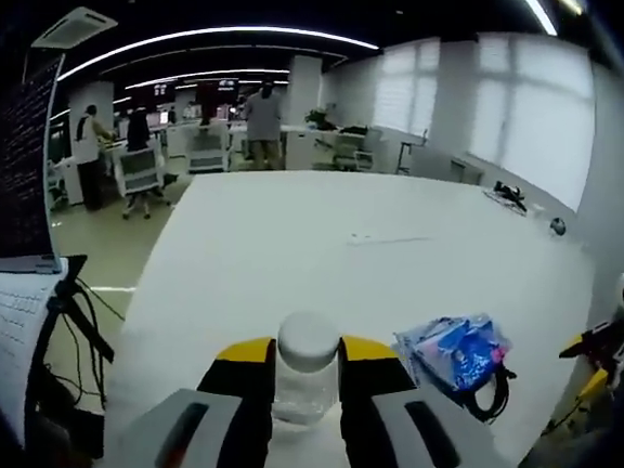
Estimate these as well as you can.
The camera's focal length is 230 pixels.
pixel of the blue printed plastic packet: (x=454, y=348)
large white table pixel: (x=310, y=250)
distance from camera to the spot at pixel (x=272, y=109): 2415 mm
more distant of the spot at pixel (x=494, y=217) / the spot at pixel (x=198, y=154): The spot at pixel (x=198, y=154)
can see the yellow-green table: N
